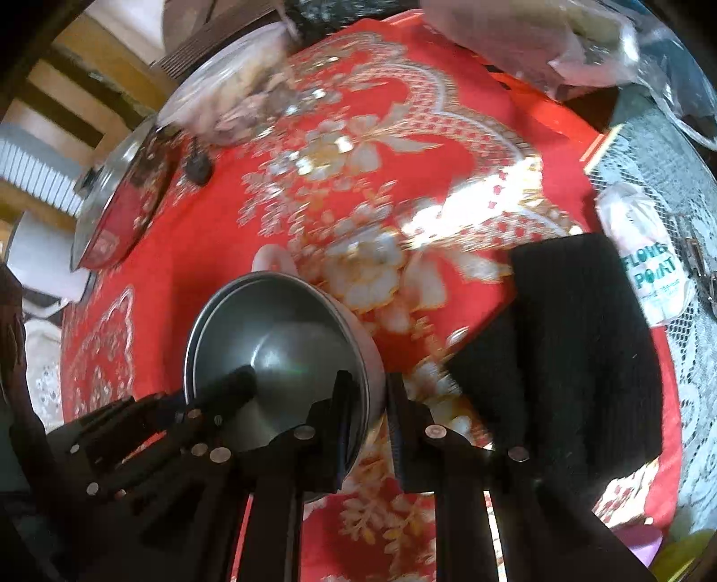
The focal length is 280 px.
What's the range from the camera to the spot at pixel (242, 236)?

Somewhere near 19.9 cm.

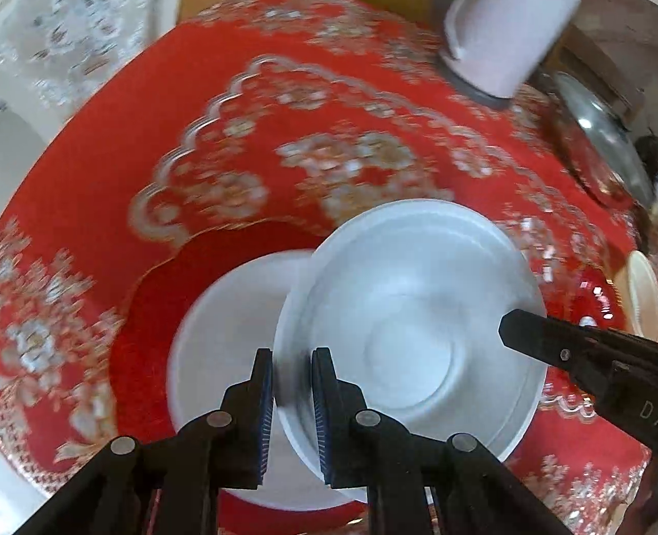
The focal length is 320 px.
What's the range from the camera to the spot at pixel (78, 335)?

Somewhere near 19.1 cm.

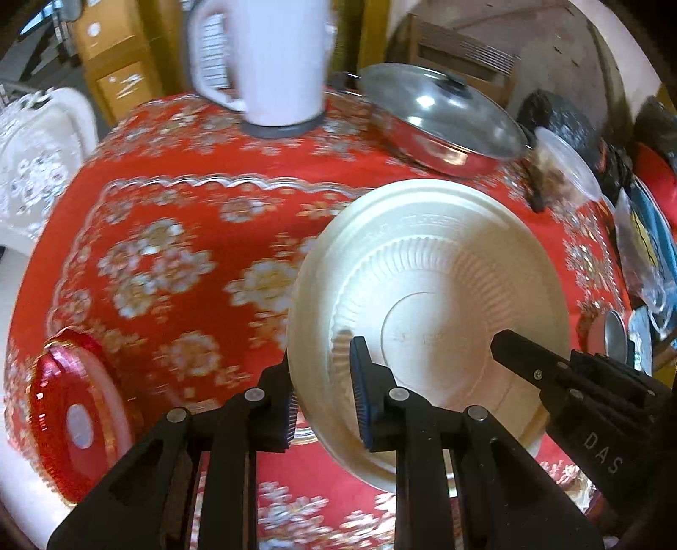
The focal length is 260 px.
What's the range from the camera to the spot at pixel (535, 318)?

Somewhere near 11.0 cm.

